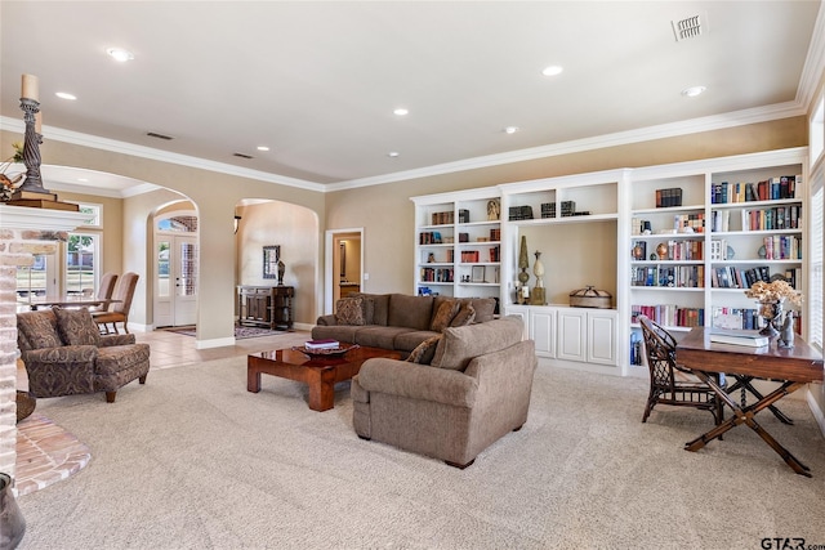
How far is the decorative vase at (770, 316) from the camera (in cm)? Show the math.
Edge pixels: (771, 301), (771, 337)
Physical size ≈ 27.5 cm
Size in the image = 337 − 301 = 36 px
Focal length ≈ 440 px
Depth = focal length × physical size ÷ size in the image = 440 × 27.5 ÷ 36 = 336.1 cm
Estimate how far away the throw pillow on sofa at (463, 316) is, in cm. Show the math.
Edge pixels: (470, 303), (454, 327)
Physical size ≈ 34.4 cm
Size in the image = √((470 − 454)² + (327 − 303)²) = 29 px
Depth = focal length × physical size ÷ size in the image = 440 × 34.4 ÷ 29 = 521.9 cm
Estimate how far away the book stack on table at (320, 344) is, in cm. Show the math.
Edge pixels: (304, 344), (339, 344)
Physical size ≈ 36.4 cm
Size in the image = 339 − 304 = 35 px
Depth = focal length × physical size ÷ size in the image = 440 × 36.4 ÷ 35 = 457.6 cm
